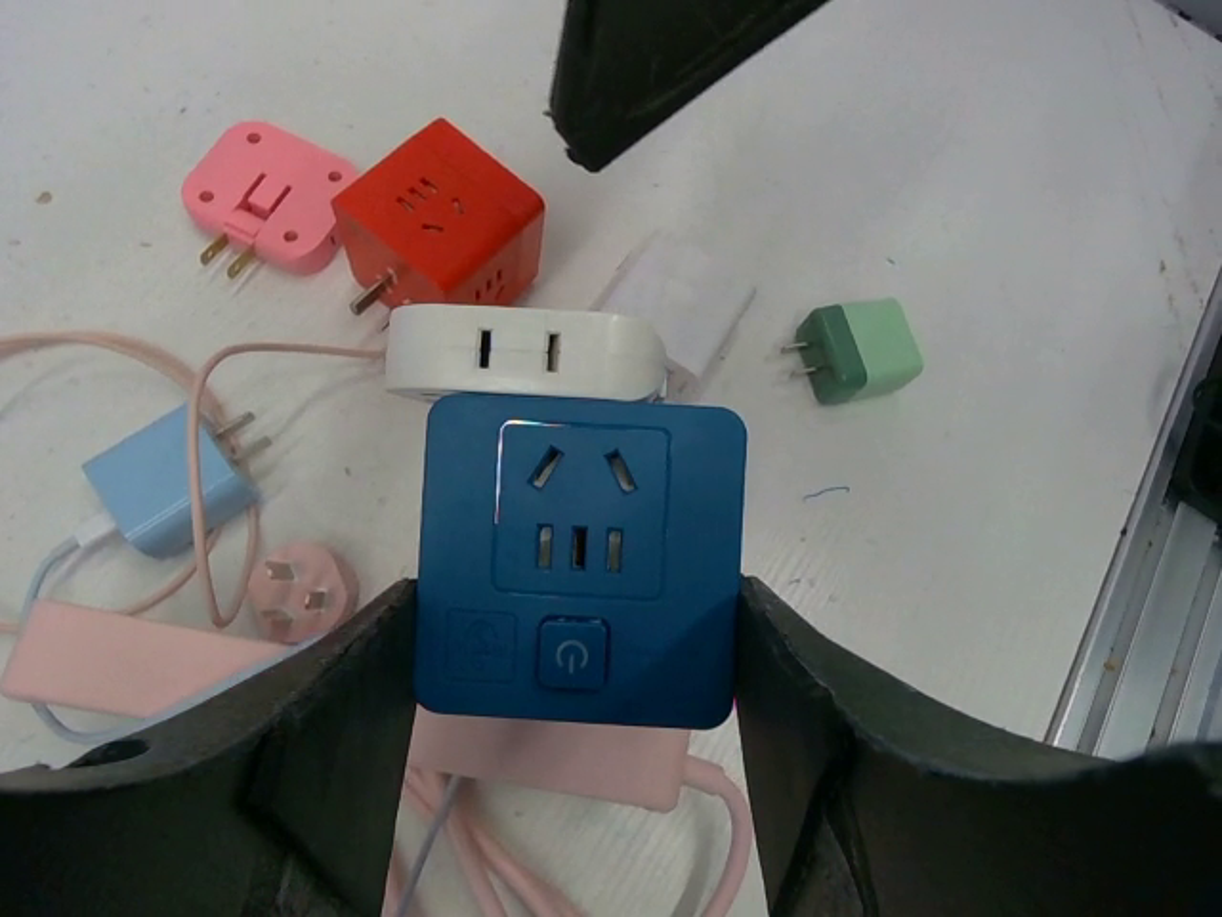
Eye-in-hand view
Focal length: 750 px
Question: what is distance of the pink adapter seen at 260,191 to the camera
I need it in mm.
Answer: 319 mm.

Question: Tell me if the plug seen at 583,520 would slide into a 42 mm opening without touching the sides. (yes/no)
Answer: No.

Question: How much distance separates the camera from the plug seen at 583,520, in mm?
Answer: 133 mm.

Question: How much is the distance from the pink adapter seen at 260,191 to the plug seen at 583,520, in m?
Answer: 0.270 m.

